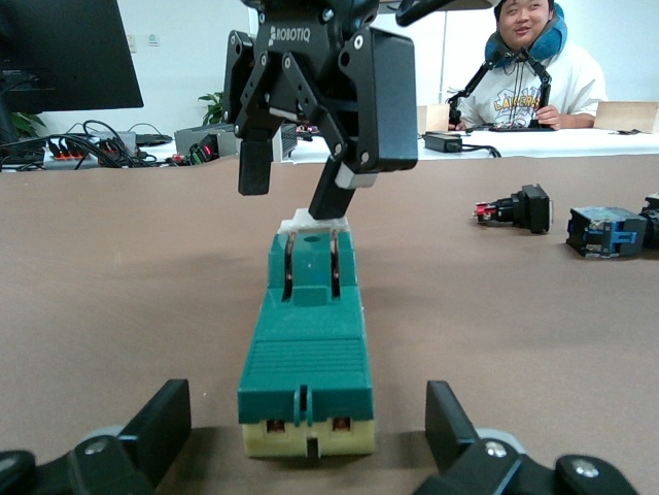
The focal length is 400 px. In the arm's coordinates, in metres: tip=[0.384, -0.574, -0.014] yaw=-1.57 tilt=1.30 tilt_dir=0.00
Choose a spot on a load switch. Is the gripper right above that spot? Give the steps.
Load switch: at (306, 363)
Spot straight below the gripper: (307, 403)
Offset right in the picture ≈ 0.002 m
Offset up in the picture ≈ -0.017 m, ignoring height (the point only appears above the landing spot because of the viewpoint)
Picture right, in the arm's axes = (cos(yaw), sin(yaw)) = (cos(-1.57), sin(-1.57)) = (0.001, -1.000)
Picture up, in the arm's axes = (-sin(yaw), cos(yaw)) = (1.000, 0.001)
Move = offset right * picture right + offset up * picture up = 0.002 * (0.001, -1.000) + (-0.017) * (1.000, 0.001) = (-0.017, -0.002) m
New position = tip + move = (0.384, -0.574) + (-0.017, -0.002) = (0.367, -0.576) m
Distance to move = sqrt((-0.017)^2 + (-0.002)^2) = 0.017 m
Lined up (within 0.02 m)? 0.017 < 0.02, so yes
